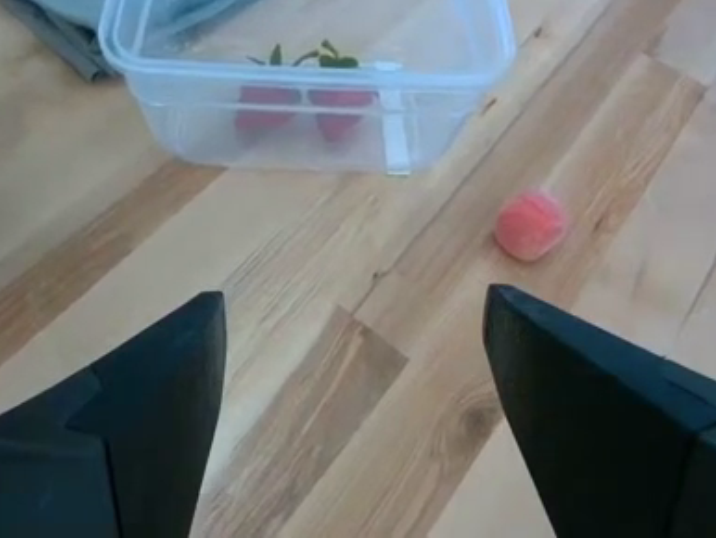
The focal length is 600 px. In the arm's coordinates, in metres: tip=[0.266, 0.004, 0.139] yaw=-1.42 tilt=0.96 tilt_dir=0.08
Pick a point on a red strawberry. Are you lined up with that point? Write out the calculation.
Red strawberry: at (334, 123)
Spot straight below the gripper: (287, 480)
Error right in the picture ≈ 0.016 m
Error up in the picture ≈ 0.138 m
Picture right, in the arm's axes = (cos(yaw), sin(yaw)) = (cos(-1.42), sin(-1.42)) = (0.150, -0.989)
Picture up, in the arm's axes = (-sin(yaw), cos(yaw)) = (0.989, 0.150)
Move = error right × picture right + error up × picture up = 0.016 × (0.150, -0.989) + 0.138 × (0.989, 0.150) = (0.139, 0.005) m
Goal = tip + move = (0.266, 0.004) + (0.139, 0.005) = (0.405, 0.009) m
Length of the move = √(0.139² + 0.005²) = 0.139 m
Lined up (within 0.02 m)? 0.139 ≥ 0.02, so no
